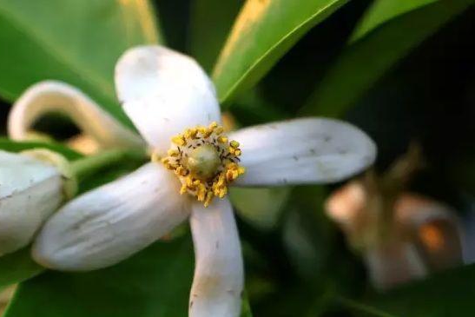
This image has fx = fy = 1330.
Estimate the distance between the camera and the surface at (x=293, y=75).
Around 186 millimeters.
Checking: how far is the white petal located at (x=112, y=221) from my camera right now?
Around 139 millimeters.
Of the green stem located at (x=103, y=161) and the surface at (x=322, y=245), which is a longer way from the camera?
The surface at (x=322, y=245).
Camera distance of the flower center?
Around 141 millimeters.
